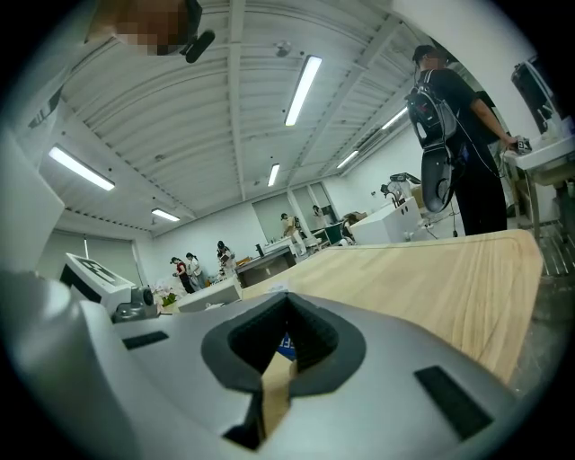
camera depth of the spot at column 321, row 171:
4.60 m
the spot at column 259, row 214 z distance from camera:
4.55 m
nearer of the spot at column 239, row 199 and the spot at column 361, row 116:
the spot at column 361, row 116
